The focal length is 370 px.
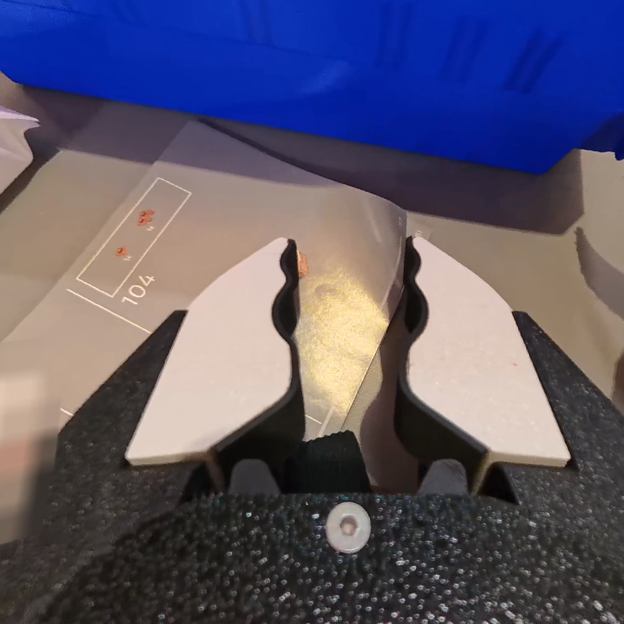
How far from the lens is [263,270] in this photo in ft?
0.35

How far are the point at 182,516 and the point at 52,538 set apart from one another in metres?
0.02

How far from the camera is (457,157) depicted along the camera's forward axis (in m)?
0.17

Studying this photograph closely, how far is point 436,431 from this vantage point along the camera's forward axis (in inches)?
2.65

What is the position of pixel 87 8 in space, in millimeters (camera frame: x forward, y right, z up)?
(129, -77, 107)

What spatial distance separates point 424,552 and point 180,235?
0.15 meters

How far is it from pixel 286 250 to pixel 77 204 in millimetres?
113

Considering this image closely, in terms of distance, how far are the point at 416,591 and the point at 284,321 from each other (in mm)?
68

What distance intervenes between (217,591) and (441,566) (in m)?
0.03

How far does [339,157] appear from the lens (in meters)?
0.17

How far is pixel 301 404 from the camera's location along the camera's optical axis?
8.4 centimetres

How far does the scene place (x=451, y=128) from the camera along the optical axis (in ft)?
0.48

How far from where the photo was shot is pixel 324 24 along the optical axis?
0.364ft

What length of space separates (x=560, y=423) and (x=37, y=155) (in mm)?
224

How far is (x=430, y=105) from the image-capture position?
0.445ft

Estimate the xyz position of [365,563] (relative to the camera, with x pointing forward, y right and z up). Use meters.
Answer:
(0.049, 0.007, -0.030)

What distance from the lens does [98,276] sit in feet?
0.53

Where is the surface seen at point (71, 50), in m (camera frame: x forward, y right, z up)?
(0.154, -0.097, 0.108)
